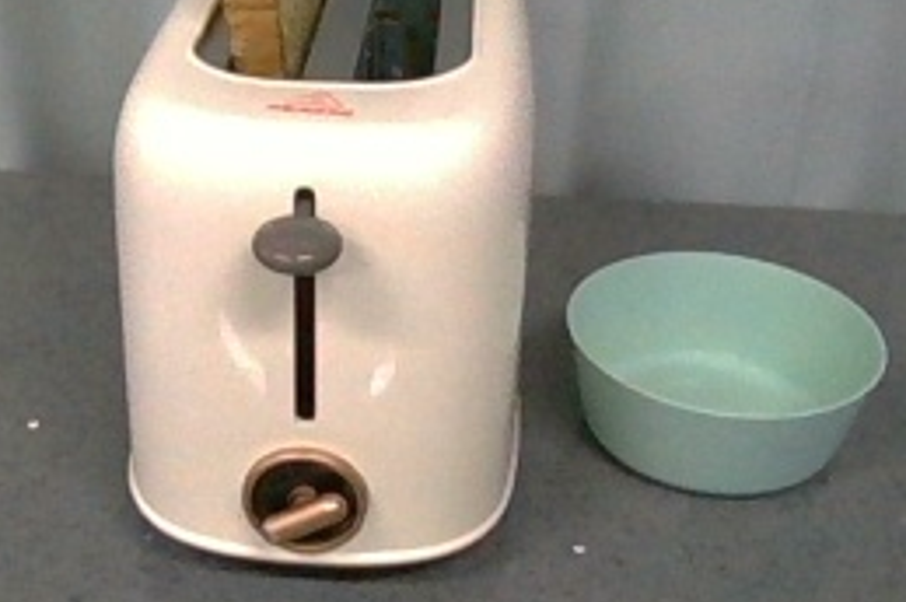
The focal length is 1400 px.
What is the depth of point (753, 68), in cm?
70.3
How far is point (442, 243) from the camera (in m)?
0.40
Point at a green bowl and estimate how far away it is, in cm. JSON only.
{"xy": [729, 365], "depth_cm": 58.3}
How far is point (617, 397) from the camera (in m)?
0.51
